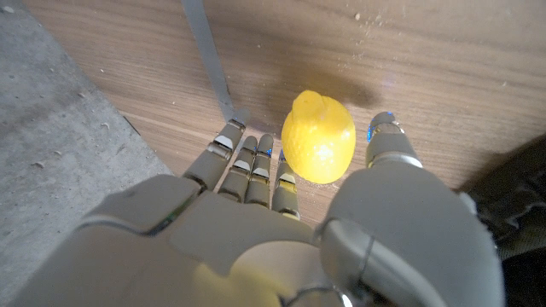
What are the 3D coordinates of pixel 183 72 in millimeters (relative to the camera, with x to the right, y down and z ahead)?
(-93, -81, 190)

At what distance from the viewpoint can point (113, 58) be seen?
0.210 meters

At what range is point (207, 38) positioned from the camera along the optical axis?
0.498ft

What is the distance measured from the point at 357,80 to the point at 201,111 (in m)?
0.174

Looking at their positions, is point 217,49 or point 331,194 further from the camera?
point 331,194

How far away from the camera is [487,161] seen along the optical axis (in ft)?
0.493

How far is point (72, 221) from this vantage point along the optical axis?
0.927ft

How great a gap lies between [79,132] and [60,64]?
0.265 ft

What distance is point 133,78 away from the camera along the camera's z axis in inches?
8.79

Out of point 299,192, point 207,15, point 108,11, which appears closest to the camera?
point 207,15

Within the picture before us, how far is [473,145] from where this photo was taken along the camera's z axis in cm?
14.4

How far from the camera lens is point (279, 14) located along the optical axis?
12.2 centimetres

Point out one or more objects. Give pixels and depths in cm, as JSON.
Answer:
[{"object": "ball", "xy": [318, 136], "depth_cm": 12.1}]

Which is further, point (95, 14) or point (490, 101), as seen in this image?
point (95, 14)

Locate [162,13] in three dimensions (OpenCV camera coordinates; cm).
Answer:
(-8.9, -10.7, 14.9)

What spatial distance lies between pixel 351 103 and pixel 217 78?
0.123 meters

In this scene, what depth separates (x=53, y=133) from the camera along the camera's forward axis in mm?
241

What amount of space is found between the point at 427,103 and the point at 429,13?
5.5 cm
